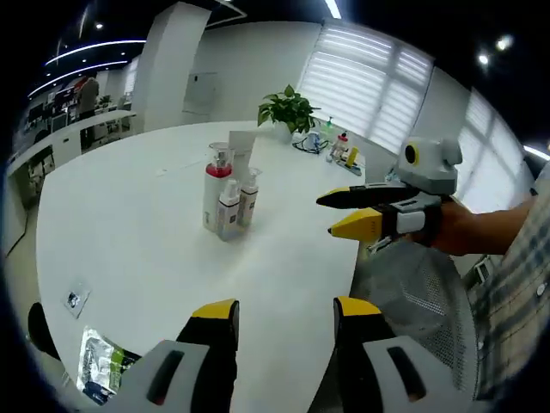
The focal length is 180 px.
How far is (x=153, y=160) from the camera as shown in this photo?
492 millimetres

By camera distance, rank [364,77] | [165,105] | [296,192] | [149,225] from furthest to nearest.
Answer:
[165,105] > [364,77] > [296,192] > [149,225]

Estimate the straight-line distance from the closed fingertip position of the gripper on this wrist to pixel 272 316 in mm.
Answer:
142

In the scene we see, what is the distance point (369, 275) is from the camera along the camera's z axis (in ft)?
1.052

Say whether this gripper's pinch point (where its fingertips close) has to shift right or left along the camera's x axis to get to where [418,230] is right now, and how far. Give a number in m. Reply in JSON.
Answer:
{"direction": "right", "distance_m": 0.137}

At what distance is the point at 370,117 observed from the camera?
1923 millimetres

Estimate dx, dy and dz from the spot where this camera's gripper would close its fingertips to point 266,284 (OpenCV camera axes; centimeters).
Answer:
(-2.4, 5.4, 15.1)

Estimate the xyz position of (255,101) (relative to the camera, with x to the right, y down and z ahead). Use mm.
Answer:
(-432, -1788, 2364)

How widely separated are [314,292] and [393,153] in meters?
2.406

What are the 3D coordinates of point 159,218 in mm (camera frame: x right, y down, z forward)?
(-255, 1, 310)

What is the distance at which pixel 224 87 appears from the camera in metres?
2.377

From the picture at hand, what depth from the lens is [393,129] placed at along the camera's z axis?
186.7cm

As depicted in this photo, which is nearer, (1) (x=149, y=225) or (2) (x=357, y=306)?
(2) (x=357, y=306)

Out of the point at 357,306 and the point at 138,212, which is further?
the point at 138,212

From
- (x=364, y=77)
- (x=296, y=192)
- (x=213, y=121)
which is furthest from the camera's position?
(x=213, y=121)

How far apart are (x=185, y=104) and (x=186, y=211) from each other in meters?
3.609

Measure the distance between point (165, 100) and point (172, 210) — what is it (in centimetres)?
268.8

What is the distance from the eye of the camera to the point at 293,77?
2.009 meters

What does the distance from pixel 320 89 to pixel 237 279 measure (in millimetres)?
2589

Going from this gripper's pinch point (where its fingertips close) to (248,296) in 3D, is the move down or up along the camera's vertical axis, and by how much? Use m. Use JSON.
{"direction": "down", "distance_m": 0.065}

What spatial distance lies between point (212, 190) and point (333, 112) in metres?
2.397

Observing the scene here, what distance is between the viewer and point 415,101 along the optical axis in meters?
1.541

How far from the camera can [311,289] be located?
28.9cm

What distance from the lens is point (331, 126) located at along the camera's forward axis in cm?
129.2

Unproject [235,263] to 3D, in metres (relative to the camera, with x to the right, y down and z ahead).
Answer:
(-0.080, 0.076, 0.291)

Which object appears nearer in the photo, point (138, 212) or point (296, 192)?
point (138, 212)
